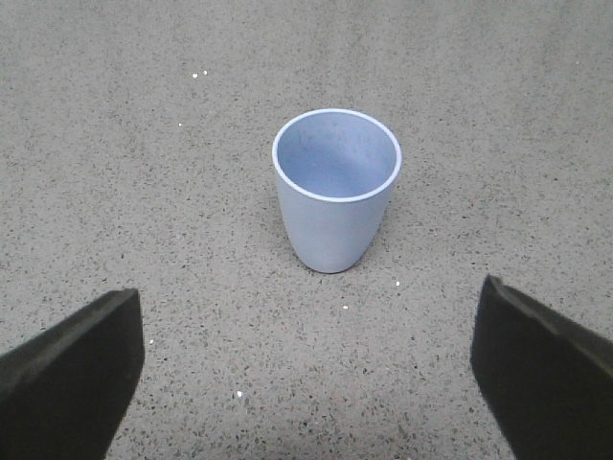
Operator: Compute the depth of the spot at pixel 98,422 in camera coordinates.
Robot: about 81 millimetres
Operator: I'd like to know the distance between the spot at pixel 182,444 and the blue cup at 335,188.
Robot: about 197 millimetres
Operator: Which is more close to camera, the blue cup at 335,188 or the spot at pixel 182,444?
Robot: the spot at pixel 182,444
